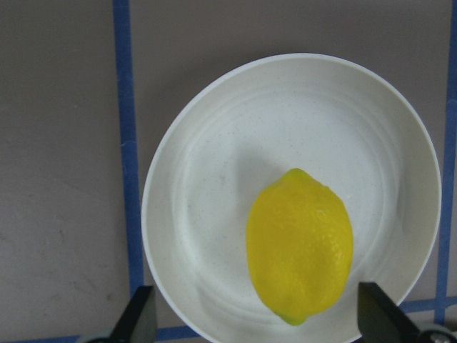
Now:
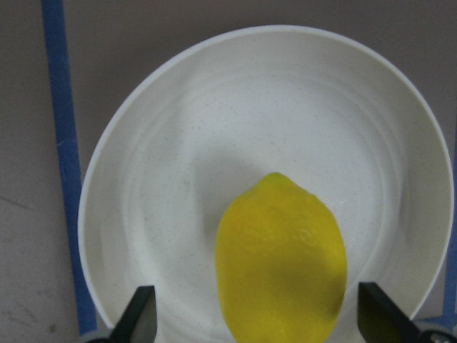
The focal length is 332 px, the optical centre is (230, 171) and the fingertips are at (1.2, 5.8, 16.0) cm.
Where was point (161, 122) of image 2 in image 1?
[204, 128]
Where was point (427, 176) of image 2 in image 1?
[419, 175]
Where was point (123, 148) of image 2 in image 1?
[175, 148]
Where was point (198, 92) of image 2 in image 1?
[234, 104]
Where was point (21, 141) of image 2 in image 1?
[93, 142]
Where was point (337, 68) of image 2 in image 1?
[345, 86]
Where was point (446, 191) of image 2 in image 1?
[435, 188]
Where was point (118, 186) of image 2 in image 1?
[169, 179]
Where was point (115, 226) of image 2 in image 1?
[165, 211]
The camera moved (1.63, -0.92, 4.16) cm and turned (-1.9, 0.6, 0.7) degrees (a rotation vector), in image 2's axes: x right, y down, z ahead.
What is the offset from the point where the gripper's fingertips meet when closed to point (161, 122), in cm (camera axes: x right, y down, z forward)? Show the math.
In image 1: (204, 128)
Lens distortion: small
Without the rotation = (204, 128) rotated by (1.9, -0.6, -0.7) degrees = (200, 117)
Parallax in x = 200 − 161 = 39 px
Pixels from centre = 200 − 230 = -30 px
Depth = (focal length × move right − pixels from centre × move ahead) ÷ parallax = (332 × 1.63 − (-30) × 4.16) ÷ 39 = (541.16 − (-124.8)) ÷ 39 = 665.96 ÷ 39 = 17.1 cm
Right of the camera = (x − centre x) × depth ÷ focal length = (161 − 230) × 17.1 ÷ 332 = -3.6 cm
Down from the camera = (y − centre y) × depth ÷ focal length = (122 − 171) × 17.1 ÷ 332 = -2.5 cm
Offset = (right, down, depth) − fingertips = (-3.6, -2.5, 17.1) − (1.2, 5.8, 16.0) = (-4.8, -8.3, 1.1) cm
Is that point where the fingertips would close? no
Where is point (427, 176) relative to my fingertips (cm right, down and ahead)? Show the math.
In image 1: (419, 175)
Lens distortion: small
Without the rotation = (419, 175) rotated by (1.9, -0.6, -0.7) degrees = (414, 162)
Parallax in y = 162 − 176 = -14 px
Pixels from centre = 162 − 171 = -9 px
Depth = (focal length × move down − pixels from centre × move ahead) ÷ parallax = (332 × (-0.92) − (-9) × 4.16) ÷ (-14) = (-305.44 − (-37.44)) ÷ (-14) = -268 ÷ (-14) = 19.1 cm
Right of the camera = (x − centre x) × depth ÷ focal length = (427 − 230) × 19.1 ÷ 332 = 11.3 cm
Down from the camera = (y − centre y) × depth ÷ focal length = (176 − 171) × 19.1 ÷ 332 = 0.3 cm
Offset = (right, down, depth) − fingertips = (11.3, 0.3, 19.1) − (1.2, 5.8, 16.0) = (10.1, -5.5, 3.1) cm
Is that point where the fingertips would close? no
